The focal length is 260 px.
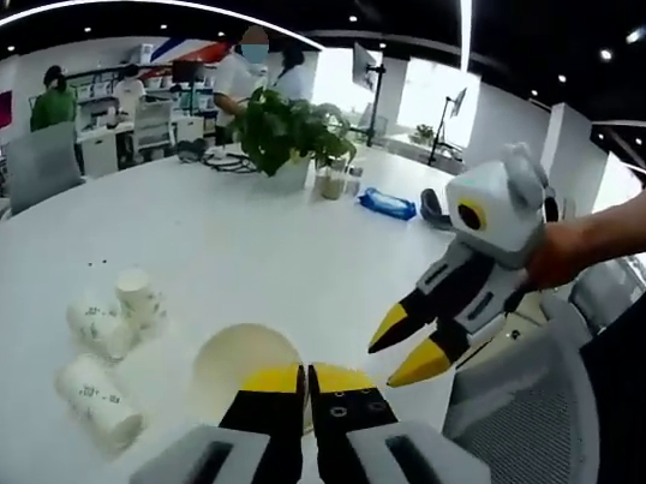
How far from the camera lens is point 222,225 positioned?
1.757ft

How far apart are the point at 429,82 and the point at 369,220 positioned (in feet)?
17.421

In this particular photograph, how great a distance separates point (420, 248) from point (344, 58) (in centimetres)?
569.3

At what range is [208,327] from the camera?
30.6 centimetres

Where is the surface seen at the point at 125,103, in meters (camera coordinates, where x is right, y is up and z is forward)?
(-2.661, 1.928, 2.283)

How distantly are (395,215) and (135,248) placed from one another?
675 mm

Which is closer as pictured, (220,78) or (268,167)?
(268,167)

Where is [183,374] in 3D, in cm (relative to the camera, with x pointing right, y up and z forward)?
(-16.4, -15.8, 23.7)

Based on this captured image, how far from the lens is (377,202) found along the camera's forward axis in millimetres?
734

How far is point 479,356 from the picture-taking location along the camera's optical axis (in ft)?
0.973

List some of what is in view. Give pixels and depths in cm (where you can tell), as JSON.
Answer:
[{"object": "blue pack", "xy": [387, 204], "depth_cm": 73.2}, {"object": "potted plant", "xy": [287, 132], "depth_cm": 61.4}, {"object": "white paper cup", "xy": [139, 298], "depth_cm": 23.2}, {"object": "mesh chair", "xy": [527, 426]}]

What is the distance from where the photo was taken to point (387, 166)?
4.427ft

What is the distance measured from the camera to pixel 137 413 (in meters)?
0.173

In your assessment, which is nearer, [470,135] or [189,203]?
[189,203]

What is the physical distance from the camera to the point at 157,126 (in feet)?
7.022

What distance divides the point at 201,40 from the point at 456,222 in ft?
19.965

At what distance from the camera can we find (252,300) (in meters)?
0.368

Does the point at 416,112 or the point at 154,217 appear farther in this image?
the point at 416,112
